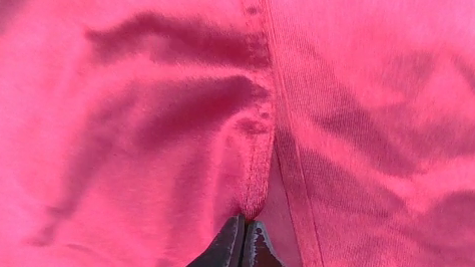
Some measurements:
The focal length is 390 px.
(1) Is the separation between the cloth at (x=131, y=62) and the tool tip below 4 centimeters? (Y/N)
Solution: N
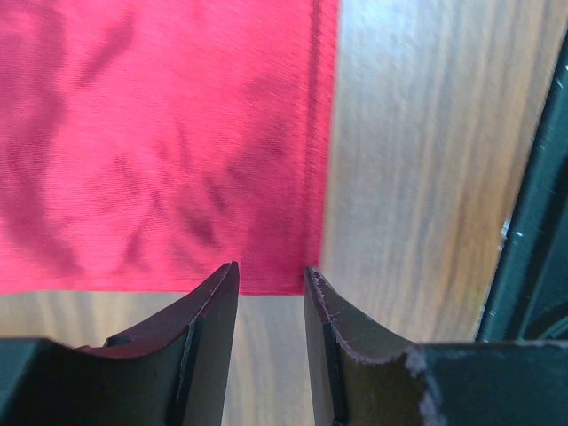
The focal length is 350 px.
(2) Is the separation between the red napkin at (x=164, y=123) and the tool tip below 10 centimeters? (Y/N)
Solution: Y
